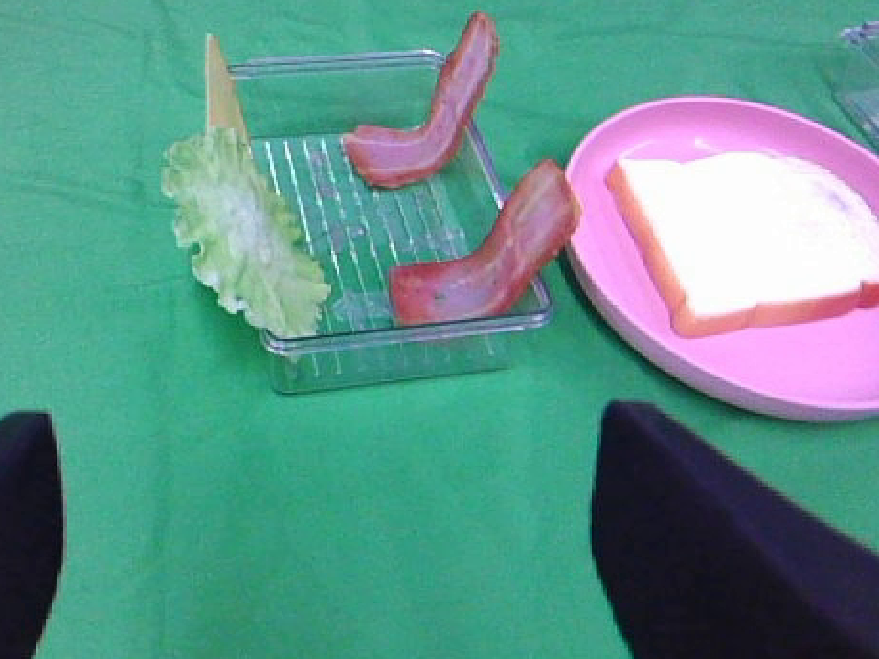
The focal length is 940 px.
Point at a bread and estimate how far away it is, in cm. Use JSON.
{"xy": [755, 238], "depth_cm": 49.5}
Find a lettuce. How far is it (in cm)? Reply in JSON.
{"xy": [240, 227], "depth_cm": 42.5}
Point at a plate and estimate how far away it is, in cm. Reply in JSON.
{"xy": [866, 363], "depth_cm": 47.5}
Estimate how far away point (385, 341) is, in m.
0.415
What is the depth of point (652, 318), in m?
0.483
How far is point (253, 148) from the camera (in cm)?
54.4
